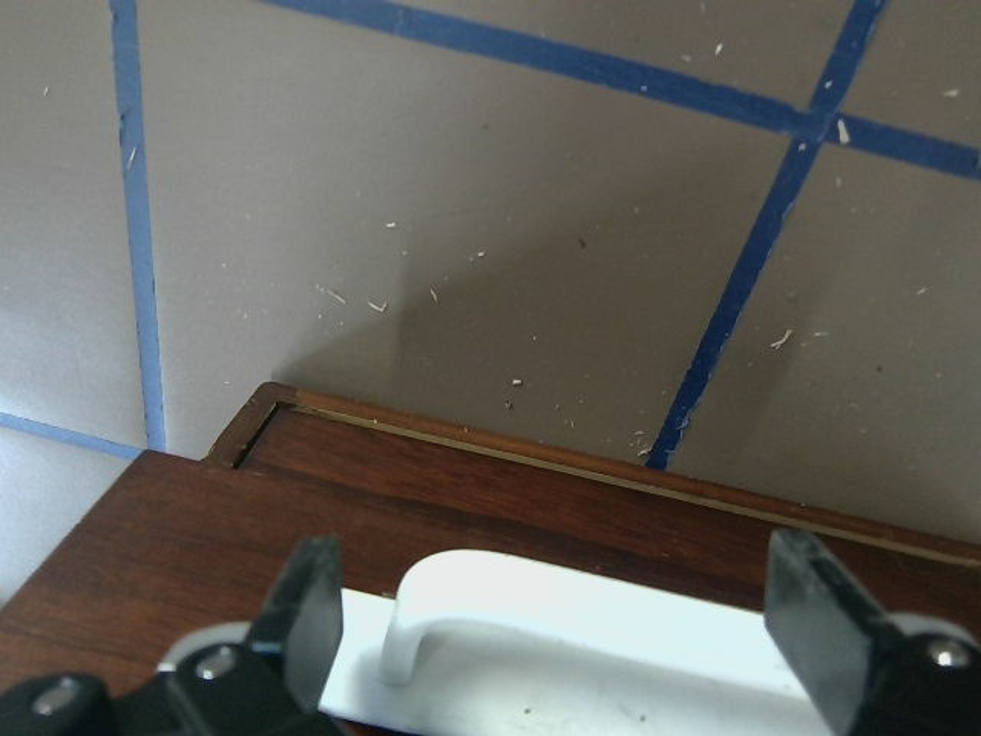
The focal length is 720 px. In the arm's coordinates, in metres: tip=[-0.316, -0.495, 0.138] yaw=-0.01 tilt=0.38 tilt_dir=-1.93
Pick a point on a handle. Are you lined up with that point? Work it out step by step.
Handle: at (521, 606)
Where the gripper would land: (586, 274)
Gap right in the image: about -0.008 m
Gap up in the image: about -0.020 m
Image right, in the arm's axes = (cos(yaw), sin(yaw)) = (cos(-0.01), sin(-0.01)) = (1.000, -0.010)
Image up, in the arm's axes = (-sin(yaw), cos(yaw)) = (0.010, 1.000)
Move = gap right * image right + gap up * image up = -0.008 * (1.000, -0.010) + (-0.020) * (0.010, 1.000) = (-0.008, -0.020) m
Goal = tip + move = (-0.316, -0.495) + (-0.008, -0.020) = (-0.324, -0.515) m
Distance to move = sqrt((-0.008)^2 + (-0.020)^2) = 0.022 m
Lined up (within 0.02 m)? 0.022 >= 0.02, so no
